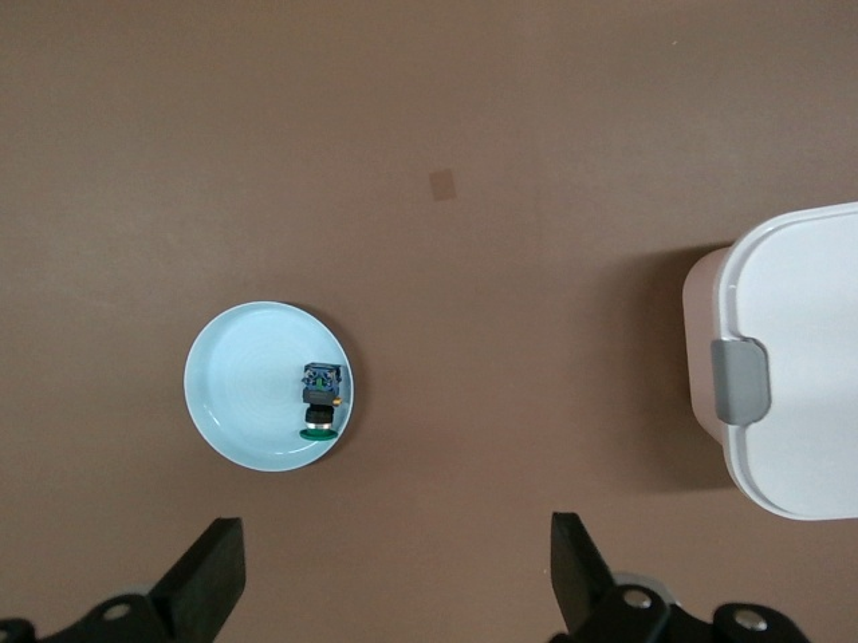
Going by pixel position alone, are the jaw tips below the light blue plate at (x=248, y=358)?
Yes.

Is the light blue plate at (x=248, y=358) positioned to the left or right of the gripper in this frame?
left

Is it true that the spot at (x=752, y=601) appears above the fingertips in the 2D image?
No.

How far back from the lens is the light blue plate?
It's 22.2 in away.

